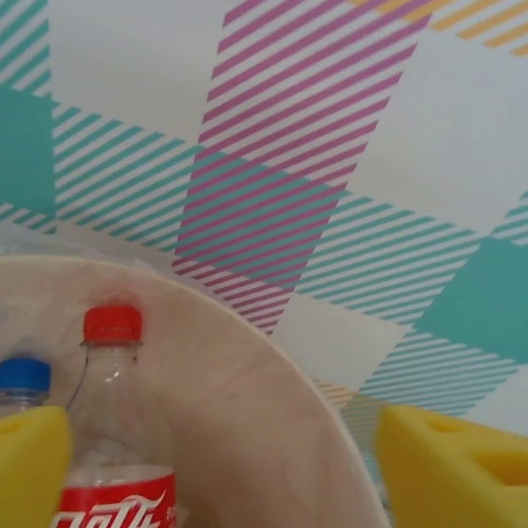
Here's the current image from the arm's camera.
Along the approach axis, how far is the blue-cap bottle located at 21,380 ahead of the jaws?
4.7 in more.
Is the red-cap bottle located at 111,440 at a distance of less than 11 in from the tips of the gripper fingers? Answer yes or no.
yes
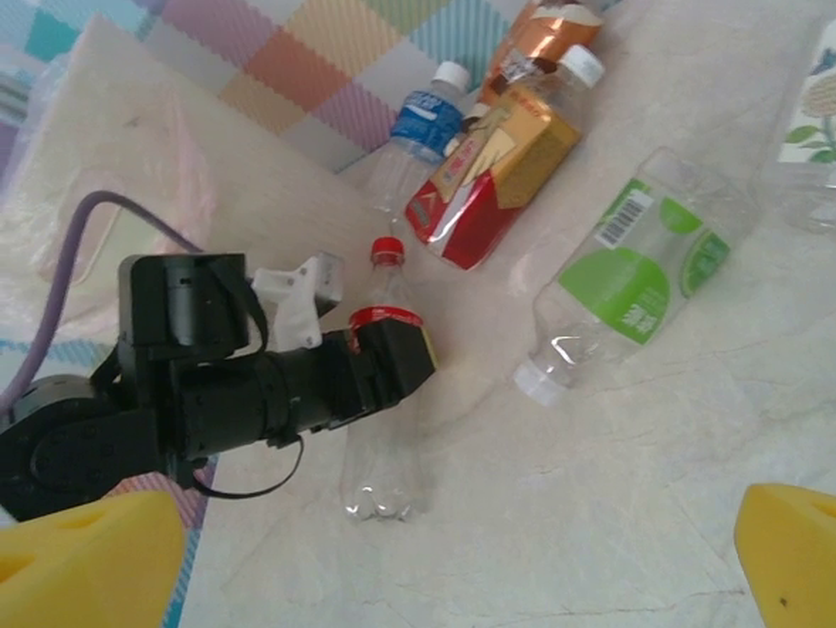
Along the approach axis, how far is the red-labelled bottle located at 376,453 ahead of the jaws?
10.8 in more.
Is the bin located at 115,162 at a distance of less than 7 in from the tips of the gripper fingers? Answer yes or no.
no
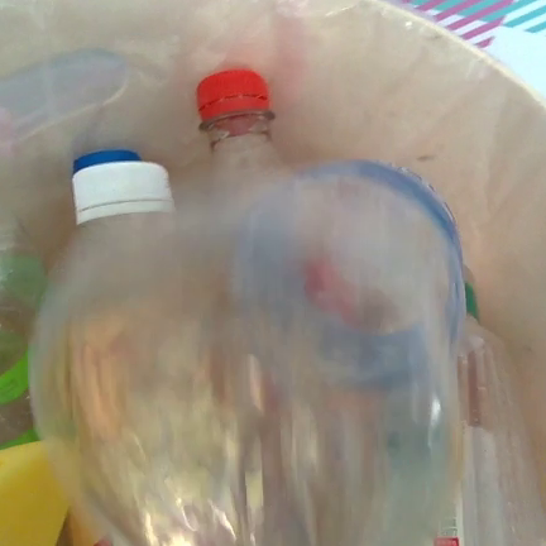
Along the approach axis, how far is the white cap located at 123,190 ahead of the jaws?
3.2 in more.
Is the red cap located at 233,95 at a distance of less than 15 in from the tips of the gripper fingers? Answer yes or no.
yes
